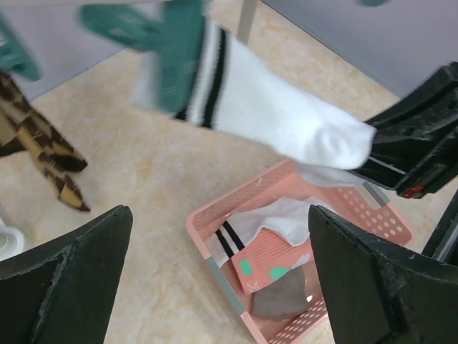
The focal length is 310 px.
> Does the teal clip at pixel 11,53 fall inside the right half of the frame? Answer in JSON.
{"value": "no"}
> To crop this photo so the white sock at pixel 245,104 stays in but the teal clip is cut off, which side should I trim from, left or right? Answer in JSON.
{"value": "left"}
